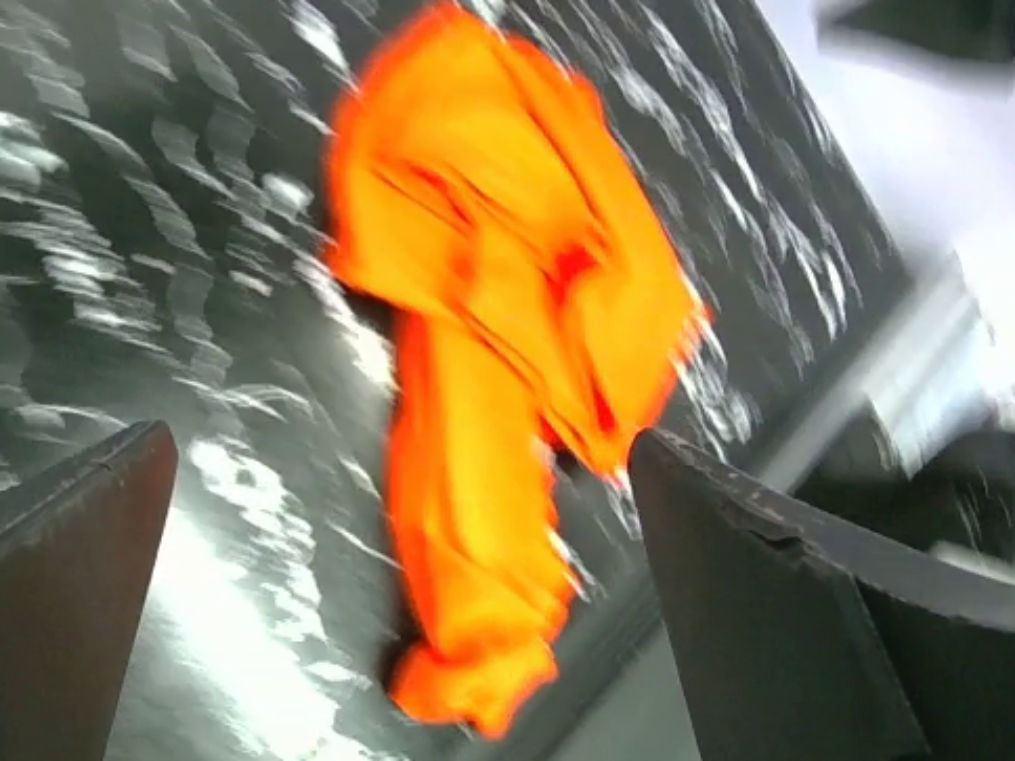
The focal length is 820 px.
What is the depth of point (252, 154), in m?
0.430
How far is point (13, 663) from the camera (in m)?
0.090
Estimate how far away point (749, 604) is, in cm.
9.9
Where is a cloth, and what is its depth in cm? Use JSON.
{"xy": [489, 210], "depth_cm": 44.6}
